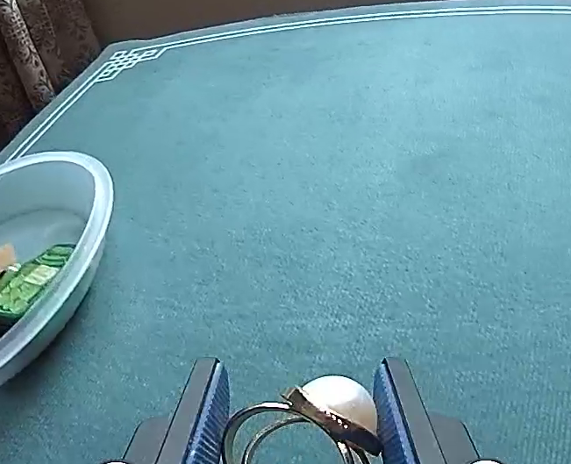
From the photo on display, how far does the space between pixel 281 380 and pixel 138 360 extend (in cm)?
7.6

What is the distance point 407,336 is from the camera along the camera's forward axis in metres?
0.224

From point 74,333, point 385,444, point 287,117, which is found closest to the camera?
point 385,444

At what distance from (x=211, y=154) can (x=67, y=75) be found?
0.668m

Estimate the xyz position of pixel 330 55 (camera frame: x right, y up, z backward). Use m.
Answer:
(0.038, 0.152, -0.449)

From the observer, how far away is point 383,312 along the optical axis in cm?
23.7

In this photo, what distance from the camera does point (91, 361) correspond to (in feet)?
0.850

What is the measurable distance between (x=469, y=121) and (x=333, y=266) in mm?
143

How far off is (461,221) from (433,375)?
0.091 metres

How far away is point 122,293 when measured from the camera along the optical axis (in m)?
0.292

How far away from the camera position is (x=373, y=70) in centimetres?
40.9

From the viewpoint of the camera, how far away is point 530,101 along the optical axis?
0.327 metres

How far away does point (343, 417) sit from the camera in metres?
0.108

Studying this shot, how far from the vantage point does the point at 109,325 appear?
0.276 meters

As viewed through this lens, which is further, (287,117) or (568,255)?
(287,117)

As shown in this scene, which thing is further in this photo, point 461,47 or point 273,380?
point 461,47

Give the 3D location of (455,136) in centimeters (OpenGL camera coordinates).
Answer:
(10.5, 5.9, -31.8)

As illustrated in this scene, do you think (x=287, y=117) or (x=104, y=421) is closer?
(x=104, y=421)

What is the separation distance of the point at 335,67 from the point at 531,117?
0.174 meters

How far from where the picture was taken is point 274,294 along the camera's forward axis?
262 millimetres

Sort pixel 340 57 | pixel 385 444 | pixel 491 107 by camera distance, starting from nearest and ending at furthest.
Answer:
pixel 385 444
pixel 491 107
pixel 340 57

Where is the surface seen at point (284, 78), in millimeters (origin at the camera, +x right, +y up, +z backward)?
(-1, 128, -437)

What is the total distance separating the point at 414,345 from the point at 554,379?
0.201 feet
